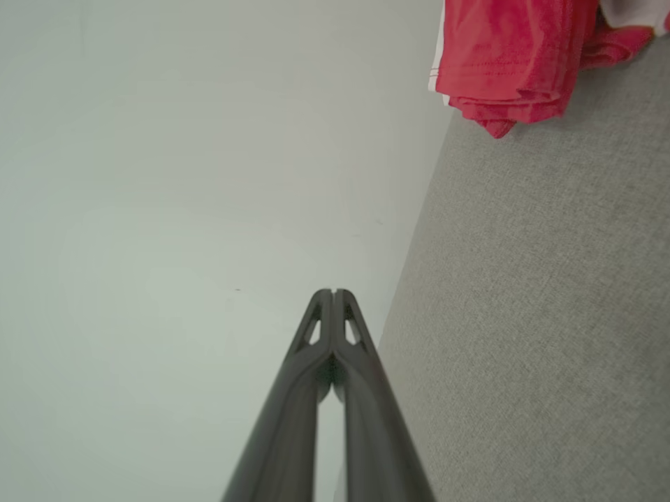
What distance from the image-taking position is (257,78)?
0.412 meters

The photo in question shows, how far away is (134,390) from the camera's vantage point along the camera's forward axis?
1.884ft

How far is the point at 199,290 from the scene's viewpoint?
1.660ft

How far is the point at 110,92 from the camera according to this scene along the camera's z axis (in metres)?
0.409

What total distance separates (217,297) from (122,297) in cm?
14.0

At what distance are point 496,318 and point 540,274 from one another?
0.047 meters

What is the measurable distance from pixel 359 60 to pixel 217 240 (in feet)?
0.991

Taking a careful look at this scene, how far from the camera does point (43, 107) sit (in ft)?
1.358

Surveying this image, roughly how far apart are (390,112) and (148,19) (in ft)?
1.002

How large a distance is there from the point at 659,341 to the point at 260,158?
1.351 ft

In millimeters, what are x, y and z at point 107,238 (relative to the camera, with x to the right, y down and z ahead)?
(-313, -17, 474)

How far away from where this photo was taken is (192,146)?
433mm

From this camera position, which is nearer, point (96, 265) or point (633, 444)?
point (633, 444)

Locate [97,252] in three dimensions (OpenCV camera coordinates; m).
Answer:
(-0.333, 0.002, 0.481)

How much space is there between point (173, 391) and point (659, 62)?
67.4 cm

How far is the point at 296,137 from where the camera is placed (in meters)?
0.434

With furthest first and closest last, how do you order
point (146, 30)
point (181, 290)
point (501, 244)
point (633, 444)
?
point (181, 290) > point (146, 30) > point (501, 244) > point (633, 444)

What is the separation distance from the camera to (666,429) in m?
0.114

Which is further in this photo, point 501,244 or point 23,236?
point 23,236

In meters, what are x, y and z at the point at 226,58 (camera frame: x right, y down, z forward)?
(-0.127, -0.225, 0.401)

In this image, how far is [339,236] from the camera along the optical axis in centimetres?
49.0

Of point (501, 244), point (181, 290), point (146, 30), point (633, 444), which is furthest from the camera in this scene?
point (181, 290)

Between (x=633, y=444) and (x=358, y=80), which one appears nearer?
(x=633, y=444)
